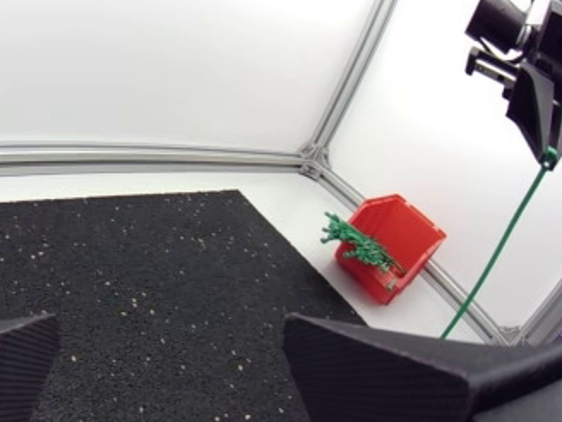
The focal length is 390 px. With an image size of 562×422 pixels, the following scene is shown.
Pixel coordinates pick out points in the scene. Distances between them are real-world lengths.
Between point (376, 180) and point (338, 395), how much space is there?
92.5cm

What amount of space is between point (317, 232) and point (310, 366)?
0.692 metres

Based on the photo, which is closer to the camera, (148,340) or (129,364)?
(129,364)

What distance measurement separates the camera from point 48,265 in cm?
35.4

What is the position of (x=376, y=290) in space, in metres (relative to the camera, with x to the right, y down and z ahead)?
(0.169, 0.133, 0.651)

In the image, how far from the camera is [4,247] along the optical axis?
335mm

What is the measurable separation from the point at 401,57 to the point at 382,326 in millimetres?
633

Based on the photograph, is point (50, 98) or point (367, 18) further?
point (367, 18)

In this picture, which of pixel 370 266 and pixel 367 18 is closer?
pixel 370 266

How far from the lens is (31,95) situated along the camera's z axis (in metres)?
0.453

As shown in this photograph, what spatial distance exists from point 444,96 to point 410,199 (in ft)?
0.840

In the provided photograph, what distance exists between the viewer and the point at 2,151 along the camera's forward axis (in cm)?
43.1

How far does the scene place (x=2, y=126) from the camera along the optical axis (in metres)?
0.444

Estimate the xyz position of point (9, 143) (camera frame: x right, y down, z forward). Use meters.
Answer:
(-0.383, -0.103, 0.453)

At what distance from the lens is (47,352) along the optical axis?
7.5cm

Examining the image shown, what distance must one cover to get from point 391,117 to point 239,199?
0.471m

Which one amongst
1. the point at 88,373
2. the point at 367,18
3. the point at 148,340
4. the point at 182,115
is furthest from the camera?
the point at 367,18

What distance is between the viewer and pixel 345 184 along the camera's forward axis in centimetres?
99.6

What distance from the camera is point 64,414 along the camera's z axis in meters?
0.240

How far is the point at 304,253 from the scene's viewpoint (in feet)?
2.210

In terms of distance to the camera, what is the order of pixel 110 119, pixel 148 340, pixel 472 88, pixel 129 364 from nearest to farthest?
pixel 129 364 → pixel 148 340 → pixel 110 119 → pixel 472 88

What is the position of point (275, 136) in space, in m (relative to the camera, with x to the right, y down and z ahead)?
(-0.010, -0.177, 0.921)

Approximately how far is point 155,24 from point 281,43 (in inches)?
11.68
